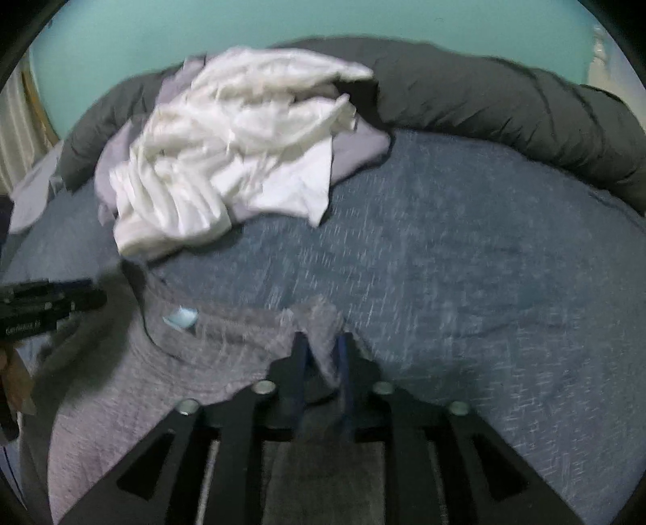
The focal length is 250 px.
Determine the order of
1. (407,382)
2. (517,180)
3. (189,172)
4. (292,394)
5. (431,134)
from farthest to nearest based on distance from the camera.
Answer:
1. (431,134)
2. (517,180)
3. (189,172)
4. (407,382)
5. (292,394)

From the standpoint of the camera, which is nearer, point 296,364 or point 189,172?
point 296,364

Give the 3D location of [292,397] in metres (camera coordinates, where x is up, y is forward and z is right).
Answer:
(-0.039, 0.075, -0.010)

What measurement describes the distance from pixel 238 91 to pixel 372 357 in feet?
1.201

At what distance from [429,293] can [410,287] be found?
16mm

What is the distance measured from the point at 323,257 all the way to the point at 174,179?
0.173 metres

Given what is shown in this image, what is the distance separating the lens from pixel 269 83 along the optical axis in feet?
0.873

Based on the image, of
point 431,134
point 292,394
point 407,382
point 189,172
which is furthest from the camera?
point 431,134

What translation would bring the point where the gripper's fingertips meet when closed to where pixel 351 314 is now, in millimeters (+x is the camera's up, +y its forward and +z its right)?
(10, 50, 20)

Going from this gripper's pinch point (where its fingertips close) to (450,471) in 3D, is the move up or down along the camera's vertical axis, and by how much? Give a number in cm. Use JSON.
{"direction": "down", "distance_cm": 2.0}

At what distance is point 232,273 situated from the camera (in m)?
0.216

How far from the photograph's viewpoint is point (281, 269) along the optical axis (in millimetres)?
212

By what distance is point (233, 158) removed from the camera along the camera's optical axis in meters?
0.251

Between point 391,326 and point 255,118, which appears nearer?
point 391,326

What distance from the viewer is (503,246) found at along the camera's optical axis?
0.199 meters

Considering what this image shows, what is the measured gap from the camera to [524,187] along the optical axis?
0.254 meters

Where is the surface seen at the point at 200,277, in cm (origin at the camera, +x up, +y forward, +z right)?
(0.1, 21.9, -11.7)

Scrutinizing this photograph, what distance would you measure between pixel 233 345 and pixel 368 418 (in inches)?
4.85

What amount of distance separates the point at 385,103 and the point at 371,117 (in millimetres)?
41

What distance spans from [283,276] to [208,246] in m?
0.097

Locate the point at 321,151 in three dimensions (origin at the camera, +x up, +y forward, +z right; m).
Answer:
(0.153, 0.272, -0.001)

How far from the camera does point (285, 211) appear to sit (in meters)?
0.247

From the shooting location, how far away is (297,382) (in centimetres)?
8.2

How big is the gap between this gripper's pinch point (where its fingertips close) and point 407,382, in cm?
6.5

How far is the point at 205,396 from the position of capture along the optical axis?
142mm

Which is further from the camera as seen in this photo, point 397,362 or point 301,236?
point 301,236

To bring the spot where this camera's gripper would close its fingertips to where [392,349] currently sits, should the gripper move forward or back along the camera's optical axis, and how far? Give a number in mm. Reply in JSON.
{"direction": "forward", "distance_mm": 31}
